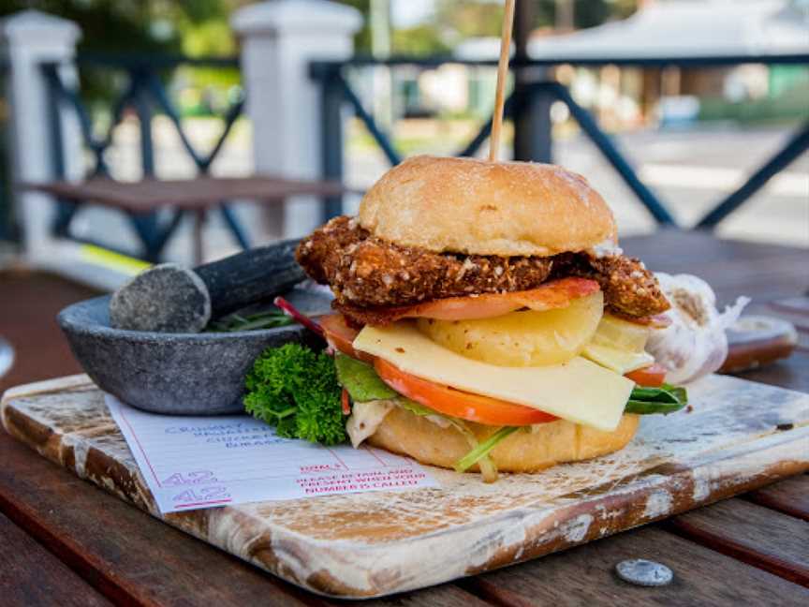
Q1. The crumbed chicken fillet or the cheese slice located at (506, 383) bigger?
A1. the crumbed chicken fillet

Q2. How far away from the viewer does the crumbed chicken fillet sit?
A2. 0.681m

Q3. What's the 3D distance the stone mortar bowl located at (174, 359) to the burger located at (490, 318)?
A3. 0.149m

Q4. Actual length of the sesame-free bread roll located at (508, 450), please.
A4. 0.110m

